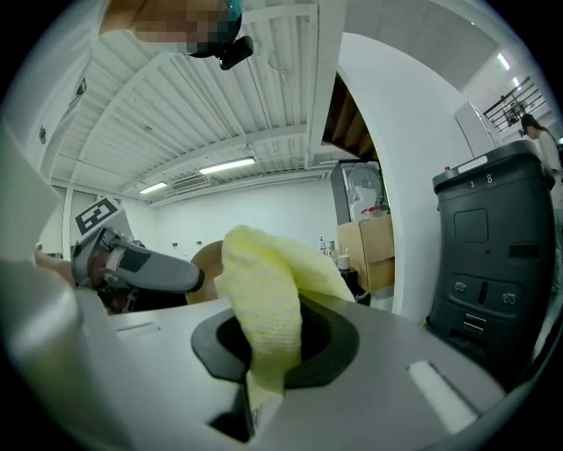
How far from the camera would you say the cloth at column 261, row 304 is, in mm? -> The depth is 64 millimeters.
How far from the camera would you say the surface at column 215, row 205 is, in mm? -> The depth is 3764 millimeters.
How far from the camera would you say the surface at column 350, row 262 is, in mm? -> The depth is 931 millimeters.
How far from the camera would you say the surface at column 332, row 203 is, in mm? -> The depth is 3471 millimeters.
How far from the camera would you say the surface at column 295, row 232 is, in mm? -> The depth is 3502 millimeters.
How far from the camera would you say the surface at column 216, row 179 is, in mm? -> The depth is 3500 millimeters.
